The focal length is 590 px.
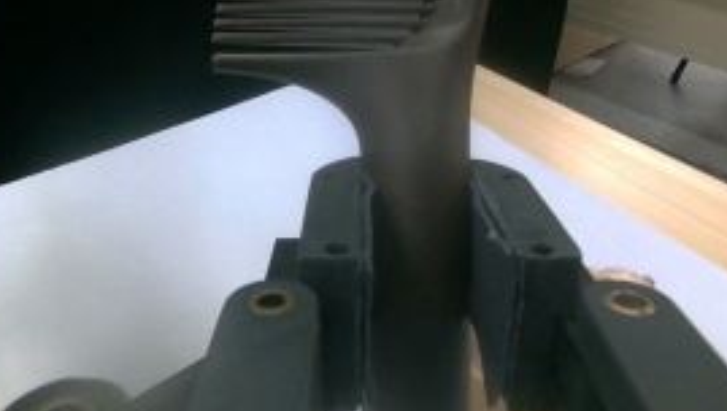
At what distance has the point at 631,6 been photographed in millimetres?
1480

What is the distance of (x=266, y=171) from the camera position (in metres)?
0.437

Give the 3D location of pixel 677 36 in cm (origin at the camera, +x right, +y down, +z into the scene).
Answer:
(76.8, -41.4, 141.3)

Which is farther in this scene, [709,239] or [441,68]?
[709,239]

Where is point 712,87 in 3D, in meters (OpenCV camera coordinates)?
(1.075, -0.363, 1.786)

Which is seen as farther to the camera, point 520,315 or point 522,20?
point 522,20

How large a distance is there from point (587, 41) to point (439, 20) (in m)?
2.078

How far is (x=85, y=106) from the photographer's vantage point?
72.3cm

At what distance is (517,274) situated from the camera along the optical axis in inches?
2.97

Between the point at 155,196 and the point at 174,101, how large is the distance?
0.384m

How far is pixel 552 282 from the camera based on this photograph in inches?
2.94

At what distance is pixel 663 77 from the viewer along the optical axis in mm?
1865

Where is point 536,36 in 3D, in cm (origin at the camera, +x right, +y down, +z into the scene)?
(38.6, -37.7, 129.0)

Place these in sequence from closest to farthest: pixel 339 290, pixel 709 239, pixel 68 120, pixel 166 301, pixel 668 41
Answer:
1. pixel 339 290
2. pixel 166 301
3. pixel 709 239
4. pixel 68 120
5. pixel 668 41

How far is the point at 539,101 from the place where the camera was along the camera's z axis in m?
0.524

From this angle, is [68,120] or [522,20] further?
[522,20]

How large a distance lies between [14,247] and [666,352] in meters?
0.424

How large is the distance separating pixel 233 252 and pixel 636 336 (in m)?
0.324

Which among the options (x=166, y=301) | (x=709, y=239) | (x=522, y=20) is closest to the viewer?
(x=166, y=301)

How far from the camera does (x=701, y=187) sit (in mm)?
412

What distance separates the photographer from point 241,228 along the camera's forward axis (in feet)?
1.268

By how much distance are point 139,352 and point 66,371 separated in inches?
1.47

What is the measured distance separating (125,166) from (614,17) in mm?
1450
